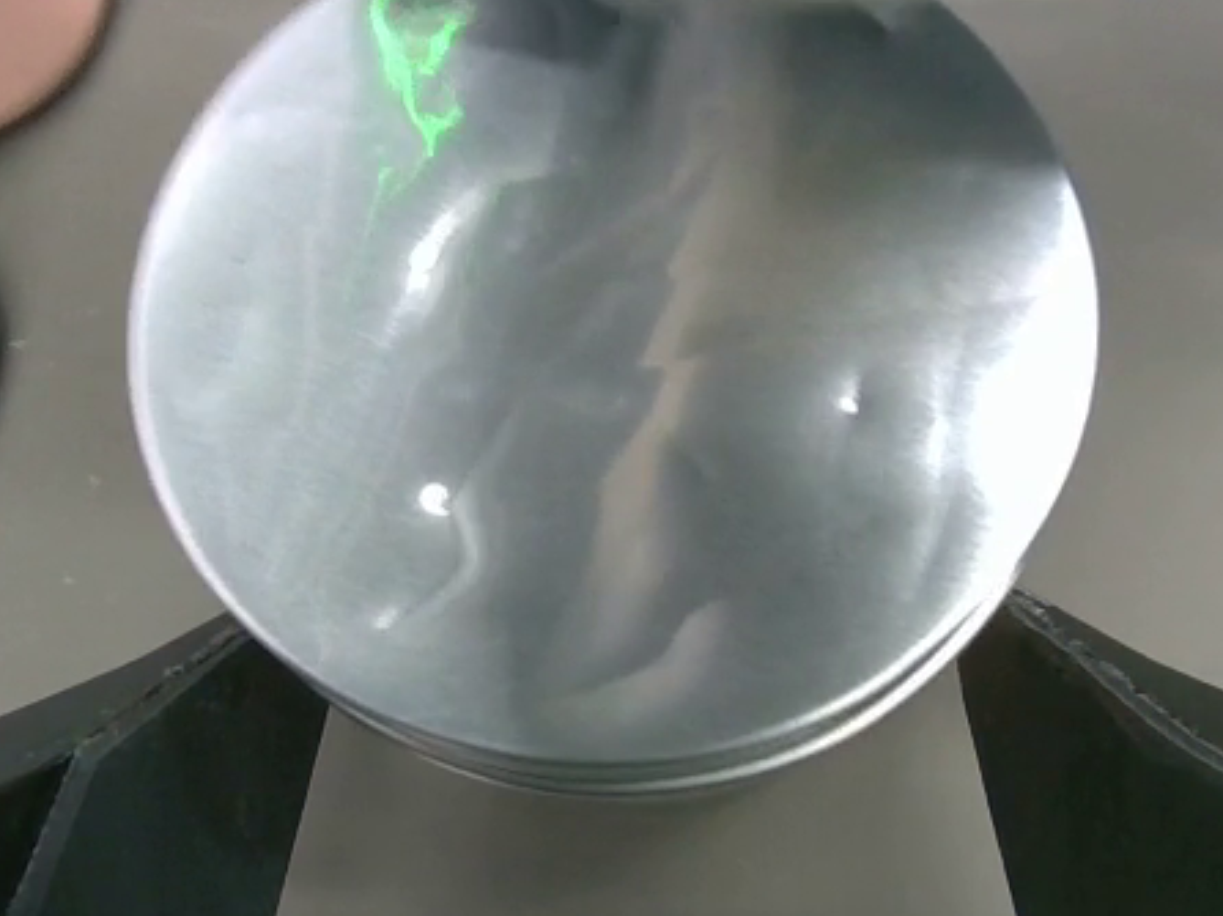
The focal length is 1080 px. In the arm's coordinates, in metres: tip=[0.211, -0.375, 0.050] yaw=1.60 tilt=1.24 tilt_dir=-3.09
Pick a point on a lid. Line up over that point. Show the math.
Lid: at (610, 374)
Going straight down, the gripper lands at: (640, 603)
Offset right in the image ≈ 0.003 m
Offset up in the image ≈ 0.005 m
Image right, in the arm's axes = (cos(yaw), sin(yaw)) = (cos(1.60), sin(1.60)) = (-0.029, 1.000)
Image up, in the arm's axes = (-sin(yaw), cos(yaw)) = (-1.000, -0.029)
Move = offset right * image right + offset up * image up = 0.003 * (-0.029, 1.000) + 0.005 * (-1.000, -0.029) = (-0.005, 0.003) m
Target = tip + move = (0.211, -0.375) + (-0.005, 0.003) = (0.206, -0.372) m
Length of the move = sqrt((-0.005)^2 + 0.003^2) = 0.006 m
Lined up already (within 0.02 m)? 0.006 < 0.02, so yes
